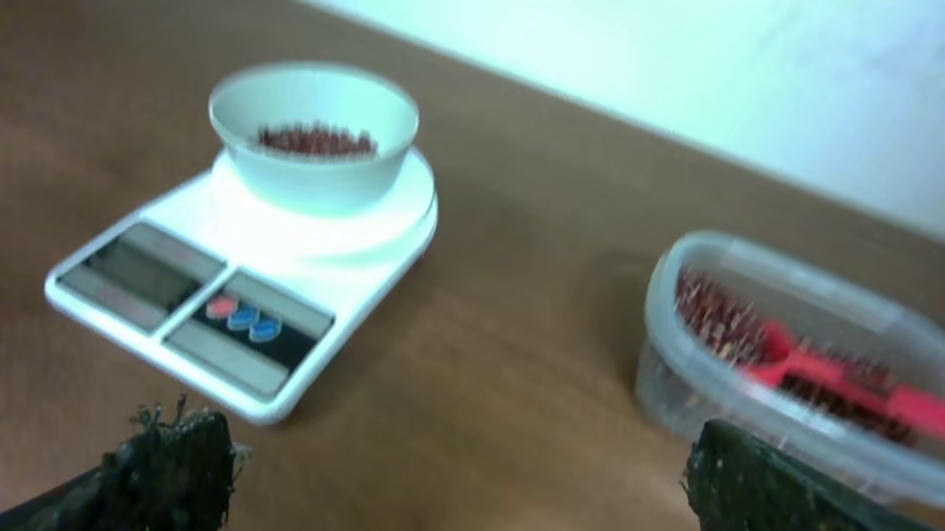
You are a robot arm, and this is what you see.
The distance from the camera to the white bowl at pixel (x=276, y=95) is 32 centimetres.
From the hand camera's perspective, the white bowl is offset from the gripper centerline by 4 centimetres up.
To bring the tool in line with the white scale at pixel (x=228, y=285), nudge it left.
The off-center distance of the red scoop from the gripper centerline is 20 centimetres right.
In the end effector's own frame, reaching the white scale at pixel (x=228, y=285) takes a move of 13 centimetres left, 5 centimetres down and 16 centimetres forward.
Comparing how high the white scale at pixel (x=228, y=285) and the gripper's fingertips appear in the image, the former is higher.
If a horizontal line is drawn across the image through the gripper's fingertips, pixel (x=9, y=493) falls below it.
